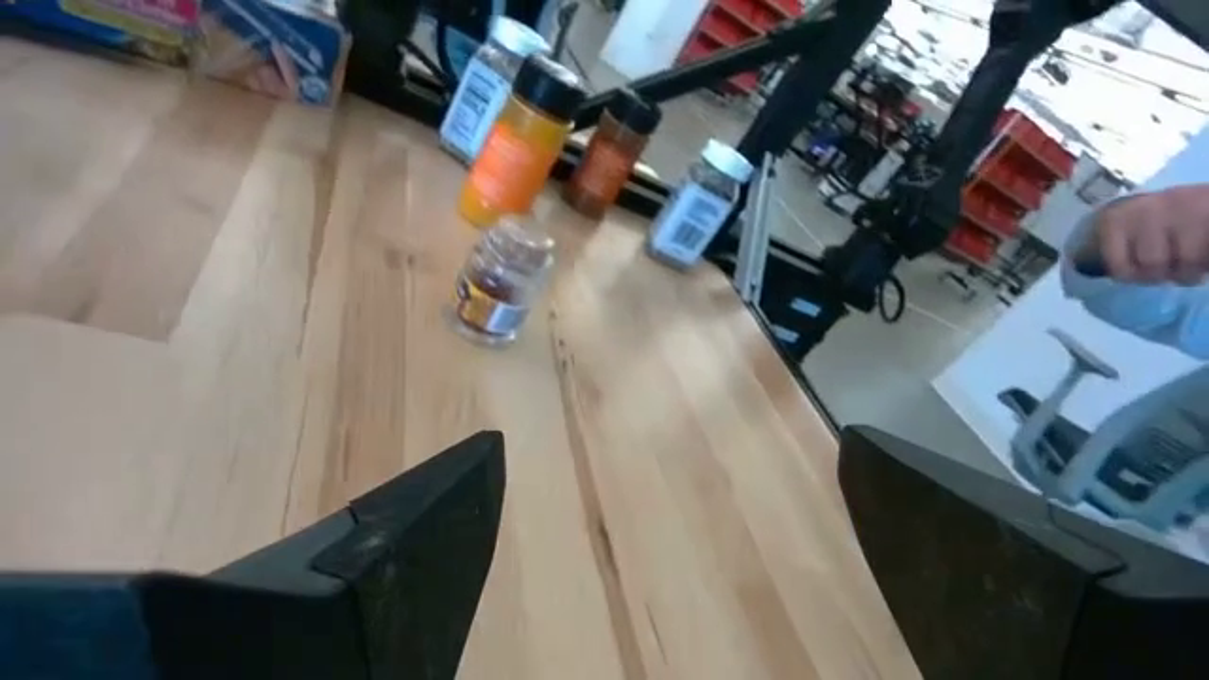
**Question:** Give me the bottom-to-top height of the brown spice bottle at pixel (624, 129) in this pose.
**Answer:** ~104 mm.

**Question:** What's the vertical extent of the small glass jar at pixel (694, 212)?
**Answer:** ~105 mm.

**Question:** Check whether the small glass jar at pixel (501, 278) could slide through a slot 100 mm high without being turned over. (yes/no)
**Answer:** Yes.

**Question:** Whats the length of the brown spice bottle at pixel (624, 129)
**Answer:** ~105 mm.

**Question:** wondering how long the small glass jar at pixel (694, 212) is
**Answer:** ~109 mm.

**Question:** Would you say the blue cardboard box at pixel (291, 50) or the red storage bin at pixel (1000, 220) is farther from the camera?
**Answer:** The red storage bin.

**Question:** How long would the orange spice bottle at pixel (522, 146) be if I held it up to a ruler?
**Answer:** ~114 mm.

